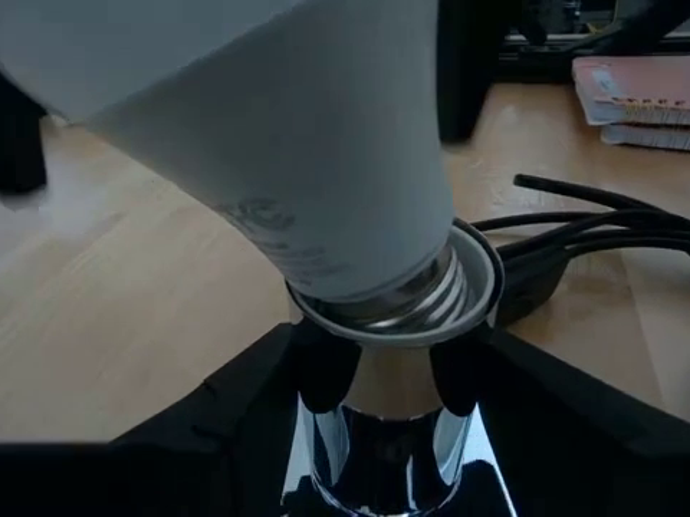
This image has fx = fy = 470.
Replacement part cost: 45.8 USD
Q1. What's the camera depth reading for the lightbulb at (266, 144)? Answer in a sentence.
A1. It's roughly 2.1 inches from the lens.

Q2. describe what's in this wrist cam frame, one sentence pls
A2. A white light bulb with a metal screw base is tilted in the mouth of a shiny metal socket, with black gripper fingers around it and black cables and a pink-topped stack behind on a wooden surface.

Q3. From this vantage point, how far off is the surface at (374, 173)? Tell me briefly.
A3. Approximately 2.4 inches.

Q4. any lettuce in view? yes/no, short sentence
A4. No, there's no lettuce in view.

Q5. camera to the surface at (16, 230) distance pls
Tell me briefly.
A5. Depth: 10.6 inches.

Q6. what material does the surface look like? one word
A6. Wood

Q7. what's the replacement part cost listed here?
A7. 45.8 USD

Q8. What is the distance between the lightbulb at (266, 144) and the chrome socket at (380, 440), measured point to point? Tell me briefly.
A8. Looks like 2.7 inches.

